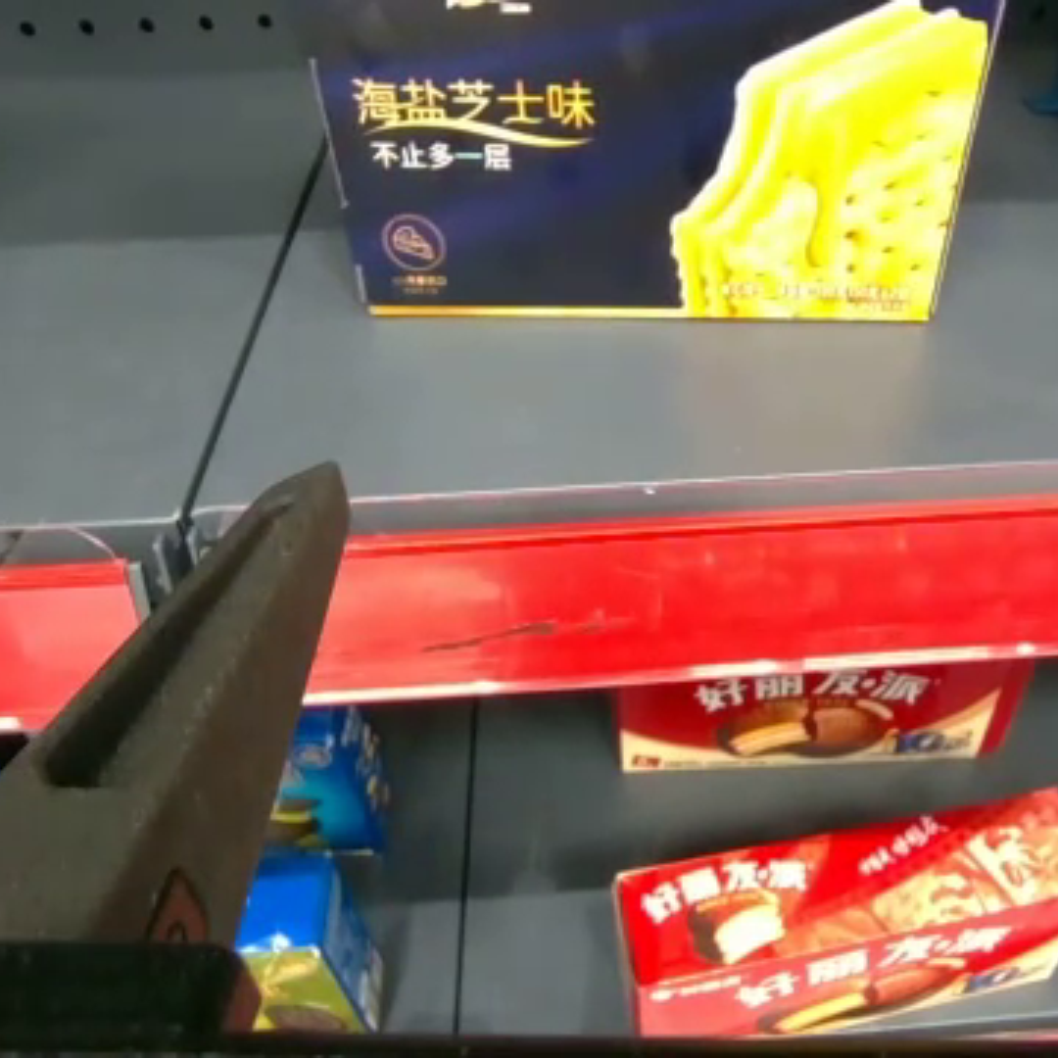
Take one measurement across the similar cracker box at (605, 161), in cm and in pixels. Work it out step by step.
Physical size ~ 15.4 cm
Edges: (333, 161), (965, 161)
Apparent size = 965 - 333 = 632 px
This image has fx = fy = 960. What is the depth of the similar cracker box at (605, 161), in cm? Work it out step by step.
Depth = focal length * physical size / apparent size = 960 * 15.4 / 632 = 23.4 cm
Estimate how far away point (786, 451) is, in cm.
22.6
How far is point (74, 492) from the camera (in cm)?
22.2
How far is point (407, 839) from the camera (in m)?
0.597
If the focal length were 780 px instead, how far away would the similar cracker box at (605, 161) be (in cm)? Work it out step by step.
Depth = focal length * physical size / apparent size = 780 * 15.4 / 632 = 19.0 cm
